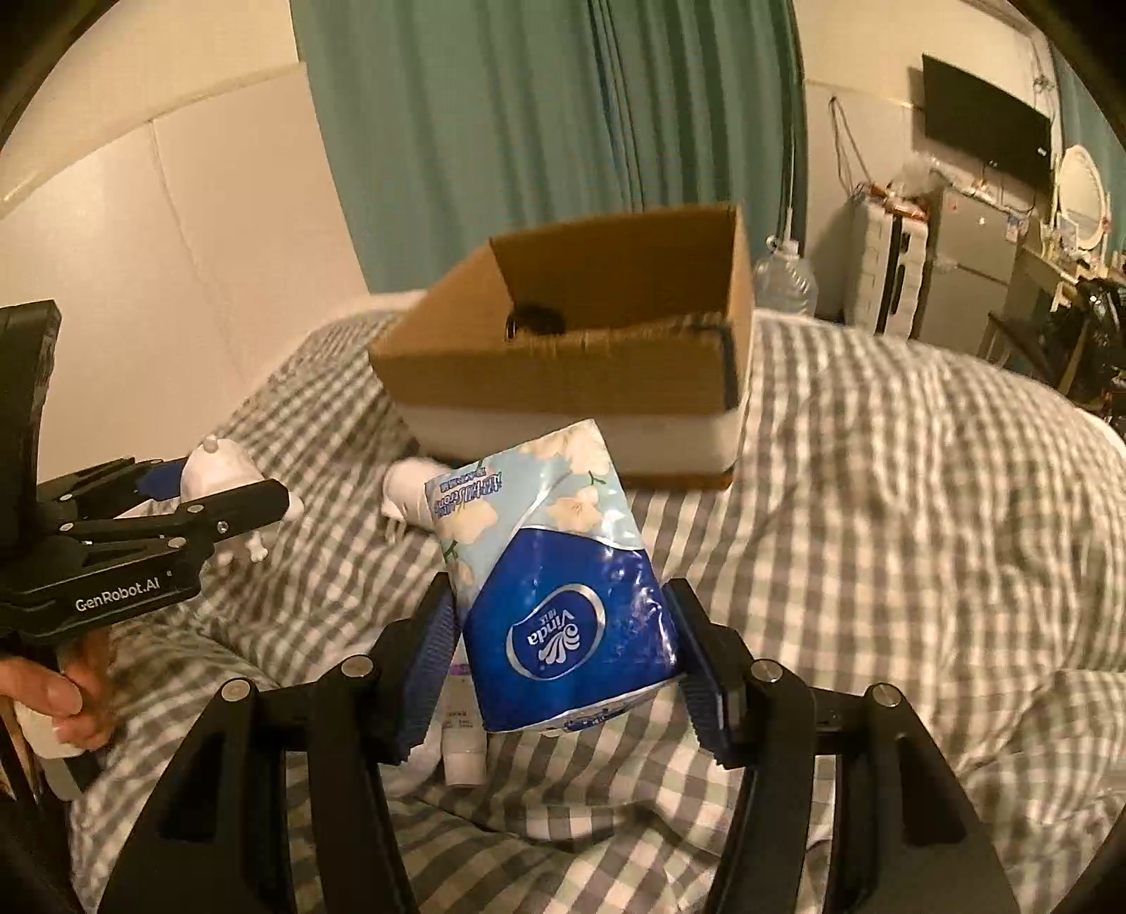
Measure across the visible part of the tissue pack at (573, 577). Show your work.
Actual span: about 4.7 cm
Edge pixels: (461, 618), (644, 552)
Apparent span = sqrt((644 - 461)^2 + (618 - 552)^2) = 195 px
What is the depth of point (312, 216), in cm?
60.8
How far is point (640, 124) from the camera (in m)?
1.56
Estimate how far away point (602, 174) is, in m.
1.65
